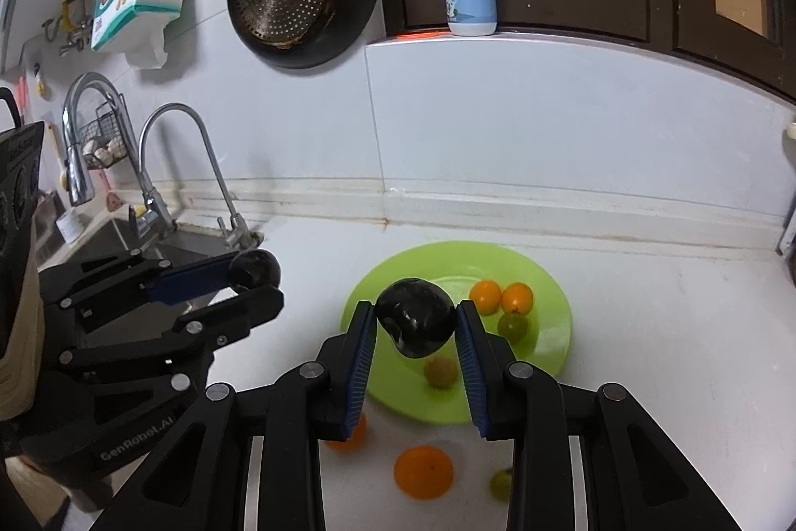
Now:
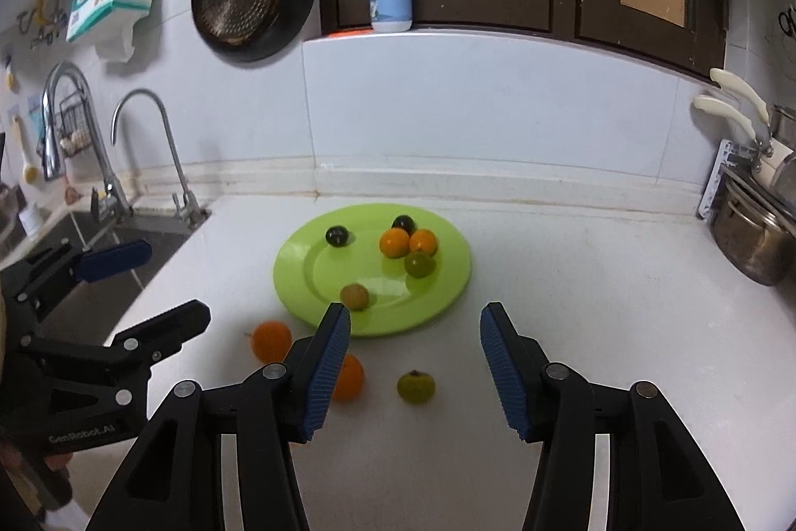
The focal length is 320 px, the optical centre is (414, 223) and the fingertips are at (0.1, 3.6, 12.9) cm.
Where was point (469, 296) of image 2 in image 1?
[568, 365]
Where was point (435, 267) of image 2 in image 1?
[529, 329]
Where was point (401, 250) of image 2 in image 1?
[493, 306]
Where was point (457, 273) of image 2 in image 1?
[556, 338]
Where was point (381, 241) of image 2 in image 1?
[471, 296]
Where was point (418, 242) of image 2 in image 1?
[513, 300]
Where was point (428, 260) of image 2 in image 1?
[523, 321]
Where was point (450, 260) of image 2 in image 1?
[547, 322]
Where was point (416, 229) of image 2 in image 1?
[509, 282]
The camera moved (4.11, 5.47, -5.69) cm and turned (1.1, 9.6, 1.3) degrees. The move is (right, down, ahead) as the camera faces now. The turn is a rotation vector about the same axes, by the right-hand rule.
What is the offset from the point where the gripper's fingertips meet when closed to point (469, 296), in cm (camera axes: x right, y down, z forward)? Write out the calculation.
In image 1: (568, 365)
Lens distortion: too large to triangulate
Estimated depth ≈ 32.0 cm
Right of the camera ≈ 5.6 cm
Down from the camera ≈ 7.5 cm
From the fingertips = (right, down, depth) - fingertips = (5.6, 7.5, 32.0) - (0.1, 3.6, 12.9) = (5.5, 3.9, 19.1) cm
Would closing now pinch that exact spot? no
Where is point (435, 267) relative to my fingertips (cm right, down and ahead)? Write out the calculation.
In image 1: (529, 329)
Lens distortion: too large to triangulate
Estimated depth ≈ 34.3 cm
Right of the camera = (x - centre x) * depth / focal length = (435 - 414) * 34.3 / 320 = 2.3 cm
Down from the camera = (y - centre y) * depth / focal length = (267 - 223) * 34.3 / 320 = 4.7 cm
From the fingertips = (right, down, depth) - fingertips = (2.3, 4.7, 34.3) - (0.1, 3.6, 12.9) = (2.2, 1.1, 21.4) cm
Would closing now pinch that exact spot? no
